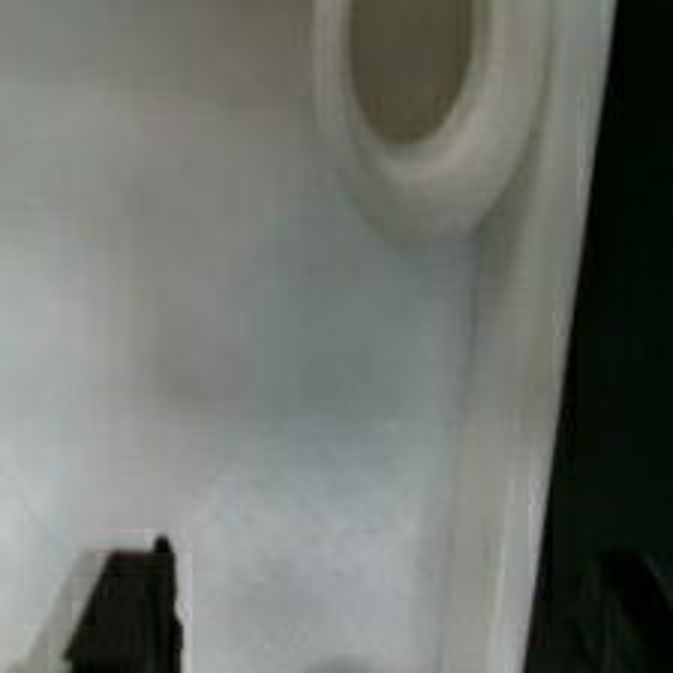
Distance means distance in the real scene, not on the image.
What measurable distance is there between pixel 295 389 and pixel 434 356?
0.031 meters

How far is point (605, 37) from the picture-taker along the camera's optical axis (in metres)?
0.092

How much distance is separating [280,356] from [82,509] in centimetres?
5.0

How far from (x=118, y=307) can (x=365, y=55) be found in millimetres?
58

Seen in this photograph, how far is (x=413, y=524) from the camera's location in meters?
0.112

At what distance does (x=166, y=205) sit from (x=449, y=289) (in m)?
0.059

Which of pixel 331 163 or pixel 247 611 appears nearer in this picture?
pixel 331 163

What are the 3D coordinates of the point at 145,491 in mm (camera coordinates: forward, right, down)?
(108, -44, 20)

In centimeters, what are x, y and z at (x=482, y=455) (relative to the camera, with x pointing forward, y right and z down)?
(10.9, 3.2, 1.6)

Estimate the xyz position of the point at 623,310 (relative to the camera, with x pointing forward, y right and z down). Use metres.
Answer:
(0.105, 0.062, -0.002)

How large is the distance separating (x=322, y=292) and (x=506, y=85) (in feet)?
0.139

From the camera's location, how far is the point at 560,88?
0.094 m

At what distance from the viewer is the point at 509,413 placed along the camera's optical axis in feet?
0.354

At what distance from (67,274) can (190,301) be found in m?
0.025

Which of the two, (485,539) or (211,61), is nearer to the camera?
(211,61)

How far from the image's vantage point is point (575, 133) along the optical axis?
0.314 ft

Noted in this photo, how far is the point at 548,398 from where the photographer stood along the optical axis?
0.354 ft

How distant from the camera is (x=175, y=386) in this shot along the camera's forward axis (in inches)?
4.05

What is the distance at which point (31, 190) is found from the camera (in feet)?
0.308

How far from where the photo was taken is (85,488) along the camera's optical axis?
0.107 m

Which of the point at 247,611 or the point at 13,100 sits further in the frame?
the point at 247,611
